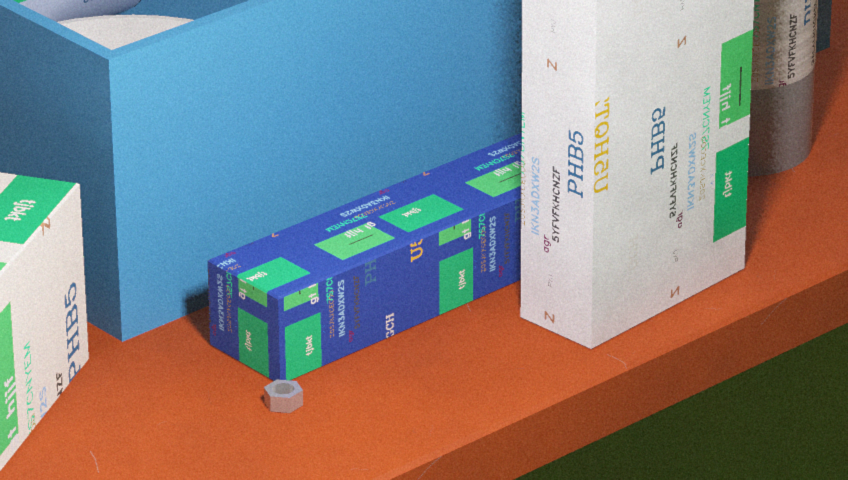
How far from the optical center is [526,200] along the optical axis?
1.499 m

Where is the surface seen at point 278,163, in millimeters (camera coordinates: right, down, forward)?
(-57, -30, 1534)

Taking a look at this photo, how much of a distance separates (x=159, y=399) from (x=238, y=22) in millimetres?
148

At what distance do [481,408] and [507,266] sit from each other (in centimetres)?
9.7

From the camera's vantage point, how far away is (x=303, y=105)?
5.028 feet

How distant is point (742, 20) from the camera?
150.4 centimetres

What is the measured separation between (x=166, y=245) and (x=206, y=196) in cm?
2.5

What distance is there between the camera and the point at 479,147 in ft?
5.285

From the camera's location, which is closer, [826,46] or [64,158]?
[64,158]

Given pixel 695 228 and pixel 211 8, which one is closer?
pixel 695 228

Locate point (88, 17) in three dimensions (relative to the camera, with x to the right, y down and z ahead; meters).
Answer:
(-0.147, -0.098, 1.715)

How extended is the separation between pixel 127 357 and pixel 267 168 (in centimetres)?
9.5

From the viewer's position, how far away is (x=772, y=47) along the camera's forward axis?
63.25 inches

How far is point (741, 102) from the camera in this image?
152.1 cm

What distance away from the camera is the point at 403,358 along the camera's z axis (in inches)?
58.94

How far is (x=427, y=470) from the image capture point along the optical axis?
143.4 centimetres

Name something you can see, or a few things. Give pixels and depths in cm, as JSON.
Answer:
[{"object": "nut", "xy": [283, 396], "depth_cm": 145.8}]

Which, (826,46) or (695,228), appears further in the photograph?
(826,46)
